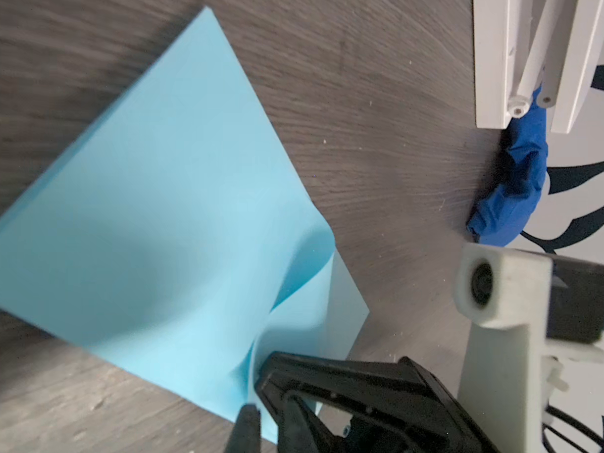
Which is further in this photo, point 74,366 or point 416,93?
point 416,93

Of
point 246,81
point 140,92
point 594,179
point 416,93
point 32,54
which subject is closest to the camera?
point 32,54

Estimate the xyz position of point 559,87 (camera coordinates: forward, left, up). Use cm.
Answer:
(29.0, -20.2, 10.2)

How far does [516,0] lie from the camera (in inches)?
10.78

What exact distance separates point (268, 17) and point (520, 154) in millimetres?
380

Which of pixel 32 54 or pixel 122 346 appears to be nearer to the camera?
pixel 32 54

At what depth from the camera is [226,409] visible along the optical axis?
14.4cm

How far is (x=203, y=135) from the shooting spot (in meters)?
0.11

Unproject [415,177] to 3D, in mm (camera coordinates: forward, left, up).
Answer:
(258, -82, 33)

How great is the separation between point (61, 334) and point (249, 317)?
7.4 cm

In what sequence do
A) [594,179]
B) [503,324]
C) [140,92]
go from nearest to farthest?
[140,92] → [503,324] → [594,179]

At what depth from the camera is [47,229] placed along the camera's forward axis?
81 millimetres

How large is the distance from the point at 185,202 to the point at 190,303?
0.04m

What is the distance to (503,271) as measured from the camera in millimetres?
142

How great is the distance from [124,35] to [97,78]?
0.01m

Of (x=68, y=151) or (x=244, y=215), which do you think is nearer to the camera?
(x=68, y=151)

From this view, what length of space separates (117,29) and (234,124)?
4.5cm

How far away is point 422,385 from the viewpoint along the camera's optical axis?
0.14 meters

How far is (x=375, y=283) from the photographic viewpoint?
0.782 feet

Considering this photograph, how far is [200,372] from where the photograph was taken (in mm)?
129

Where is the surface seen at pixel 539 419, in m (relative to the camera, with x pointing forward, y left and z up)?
(0.134, -0.088, -0.068)

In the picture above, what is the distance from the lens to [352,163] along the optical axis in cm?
18.8

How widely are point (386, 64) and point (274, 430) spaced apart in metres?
0.20
